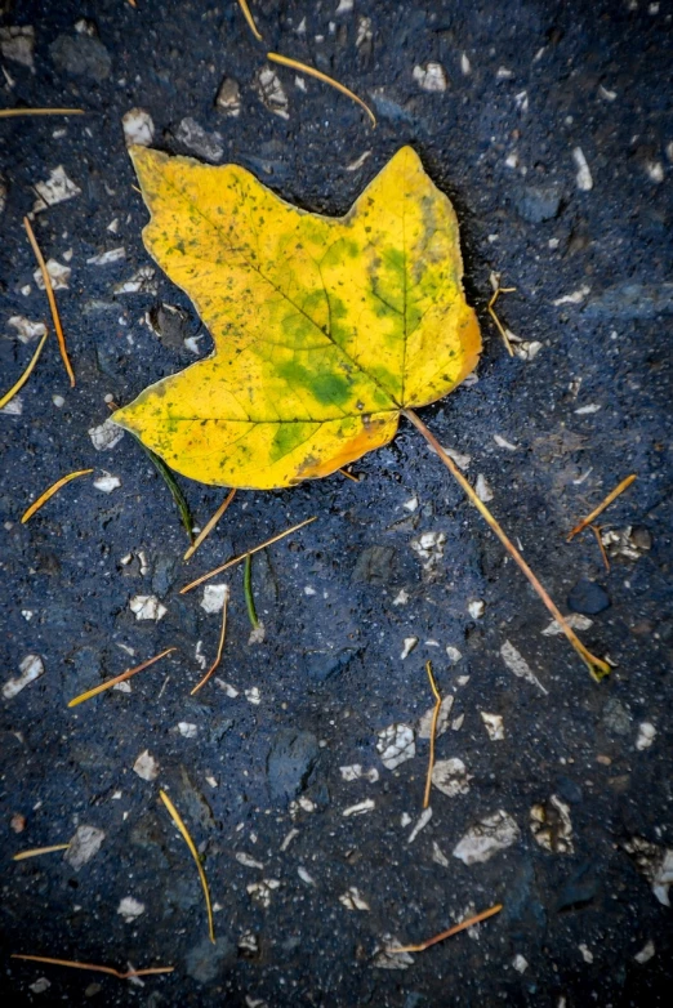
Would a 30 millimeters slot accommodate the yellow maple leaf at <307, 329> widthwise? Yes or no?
no
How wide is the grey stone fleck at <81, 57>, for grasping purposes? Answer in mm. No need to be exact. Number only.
8
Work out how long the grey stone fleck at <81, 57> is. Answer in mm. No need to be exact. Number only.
12
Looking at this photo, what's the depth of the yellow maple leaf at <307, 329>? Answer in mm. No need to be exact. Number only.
129
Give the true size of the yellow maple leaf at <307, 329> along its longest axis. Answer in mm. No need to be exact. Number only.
129
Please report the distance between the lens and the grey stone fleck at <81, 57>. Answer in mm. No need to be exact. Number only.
135
